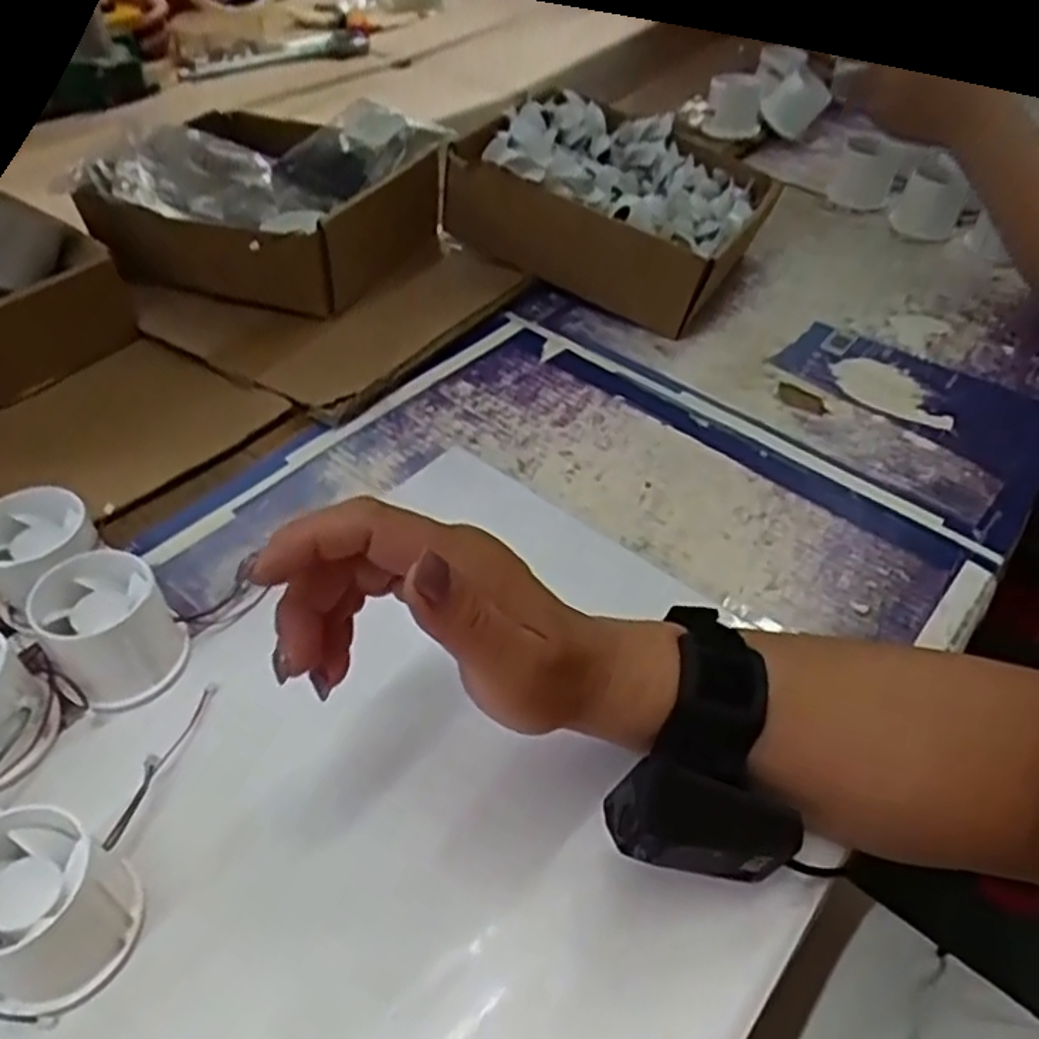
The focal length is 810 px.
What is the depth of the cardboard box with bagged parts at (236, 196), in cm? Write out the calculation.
Endpoints: (85, 164), (435, 234)
Actual size ≈ 27.5 cm
Size in pixels = √((435 − 85)² + (234 − 164)²) = 357 px
Depth = focal length × actual size ÷ size in pixels = 810 × 27.5 ÷ 357 = 62.4 cm
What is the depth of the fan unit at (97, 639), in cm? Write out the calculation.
Endpoints: (66, 559), (151, 699)
Actual size ≈ 7.5 cm
Size in pixels = √((151 − 66)² + (699 − 559)²) = 164 px
Depth = focal length × actual size ÷ size in pixels = 810 × 7.5 ÷ 164 = 37.0 cm
